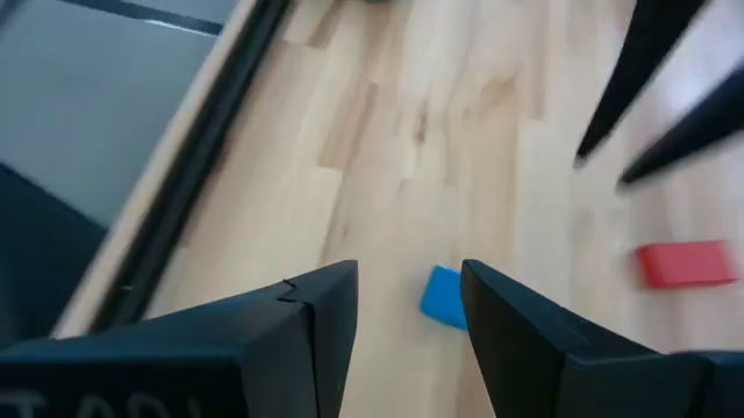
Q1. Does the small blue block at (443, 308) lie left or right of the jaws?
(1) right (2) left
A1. 1

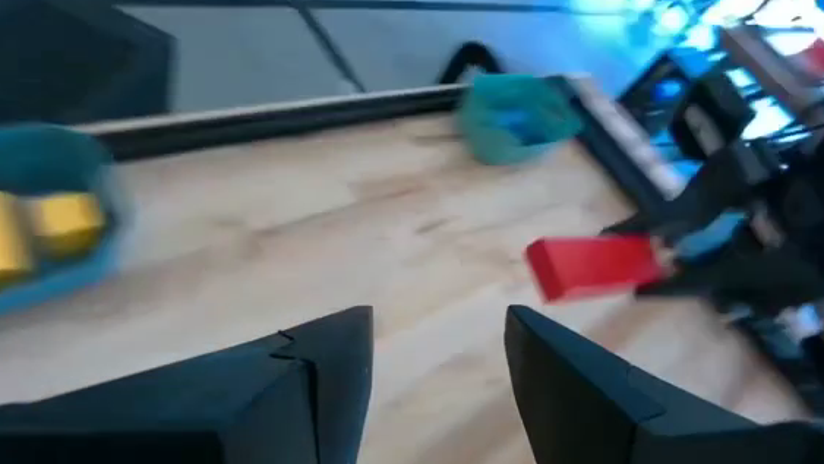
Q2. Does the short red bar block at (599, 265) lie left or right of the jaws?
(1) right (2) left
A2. 1

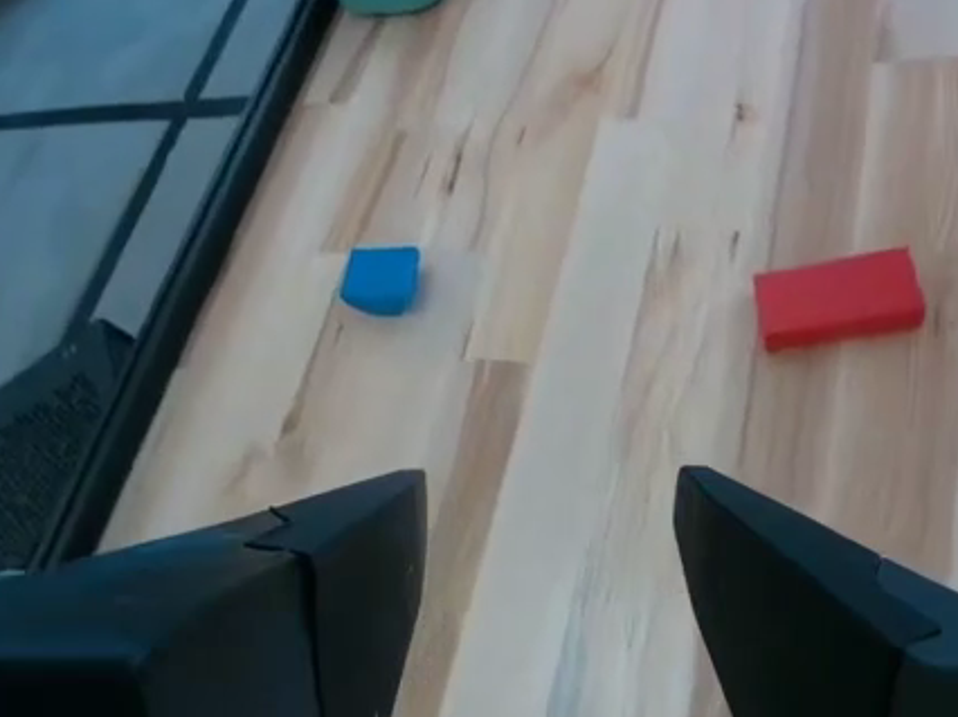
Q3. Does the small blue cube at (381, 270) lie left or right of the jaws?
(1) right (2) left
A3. 2

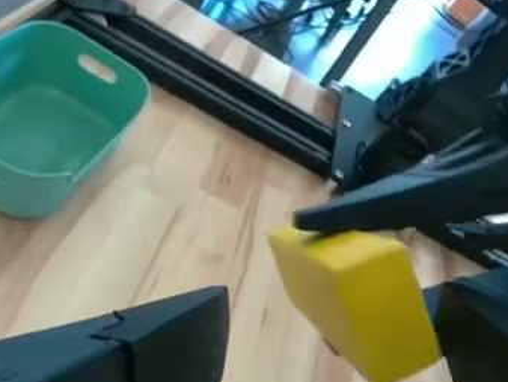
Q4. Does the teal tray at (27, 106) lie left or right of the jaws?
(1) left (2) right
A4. 1

